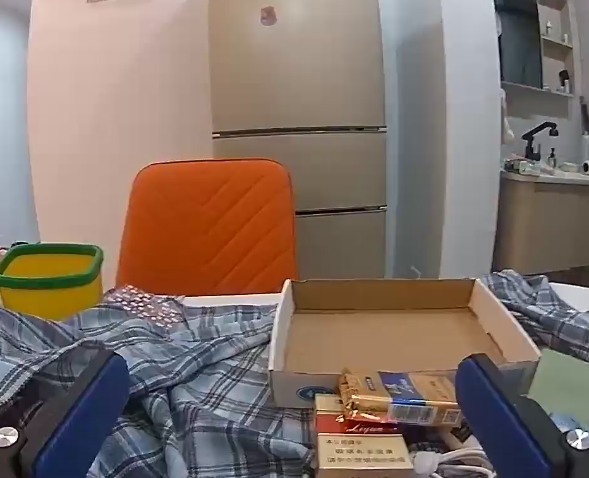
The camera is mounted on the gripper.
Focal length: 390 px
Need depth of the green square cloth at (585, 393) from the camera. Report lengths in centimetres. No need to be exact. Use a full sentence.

The z-distance from the camera to the green square cloth at (585, 393) is 24 cm.

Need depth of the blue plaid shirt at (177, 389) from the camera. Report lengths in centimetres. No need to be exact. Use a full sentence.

The z-distance from the camera to the blue plaid shirt at (177, 389) is 31 cm.

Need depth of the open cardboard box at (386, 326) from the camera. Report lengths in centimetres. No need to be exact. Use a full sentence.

The z-distance from the camera to the open cardboard box at (386, 326) is 43 cm.

